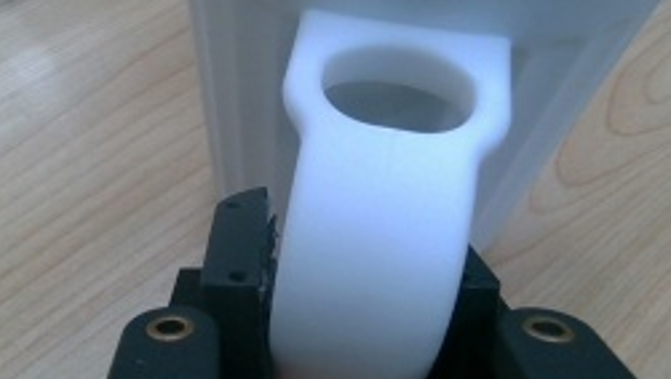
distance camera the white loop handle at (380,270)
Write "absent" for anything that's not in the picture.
7.1 centimeters.
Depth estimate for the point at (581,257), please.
17.0 centimeters.
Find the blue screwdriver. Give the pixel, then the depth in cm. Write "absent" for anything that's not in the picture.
absent
